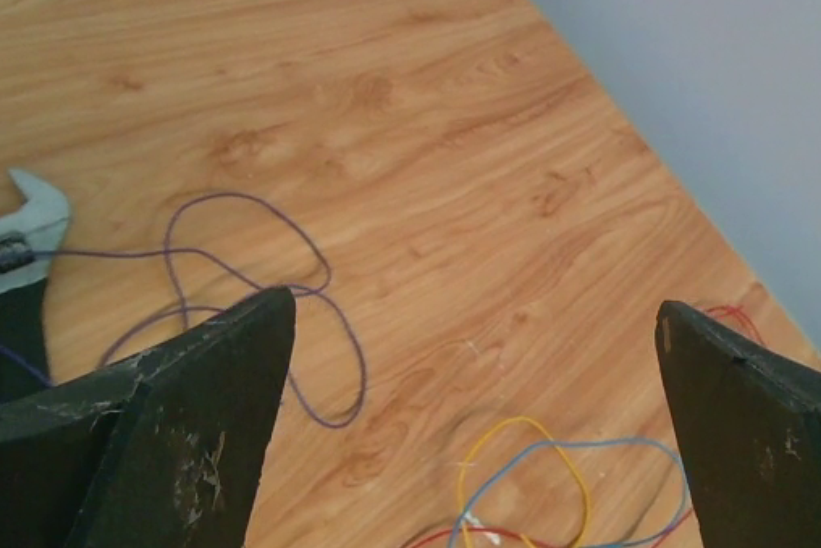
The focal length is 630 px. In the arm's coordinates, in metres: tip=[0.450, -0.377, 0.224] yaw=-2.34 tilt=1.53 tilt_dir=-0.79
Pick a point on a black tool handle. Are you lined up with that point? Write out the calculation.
Black tool handle: pixel (15, 309)
Where the gripper would land, going straight down: (279, 501)
Gap right in the image ≈ -0.132 m
Gap up in the image ≈ 0.057 m
Image right, in the arm's axes = (cos(yaw), sin(yaw)) = (cos(-2.34), sin(-2.34)) = (-0.696, -0.718)
Image up, in the arm's axes = (-sin(yaw), cos(yaw)) = (0.718, -0.696)
Move = gap right × image right + gap up × image up = -0.132 × (-0.696, -0.718) + 0.057 × (0.718, -0.696) = (0.133, 0.055) m
New position = tip + move = (0.450, -0.377) + (0.133, 0.055) = (0.583, -0.322) m
Distance to move = √(0.133² + 0.055²) = 0.144 m
Lined up (within 0.02 m)? 0.144 ≥ 0.02, so no
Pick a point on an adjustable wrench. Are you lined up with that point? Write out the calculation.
Adjustable wrench: pixel (7, 249)
Where the gripper would land, going straight down: (279, 501)
Gap right in the image ≈ -0.146 m
Gap up in the image ≈ 0.083 m
Image right, in the arm's axes = (cos(yaw), sin(yaw)) = (cos(-2.34), sin(-2.34)) = (-0.696, -0.718)
Image up, in the arm's axes = (-sin(yaw), cos(yaw)) = (0.718, -0.696)
Move = gap right × image right + gap up × image up = -0.146 × (-0.696, -0.718) + 0.083 × (0.718, -0.696) = (0.161, 0.047) m
New position = tip + move = (0.450, -0.377) + (0.161, 0.047) = (0.611, -0.330) m
Distance to move = √(0.161² + 0.047²) = 0.168 m
Lined up (within 0.02 m)? 0.168 ≥ 0.02, so no
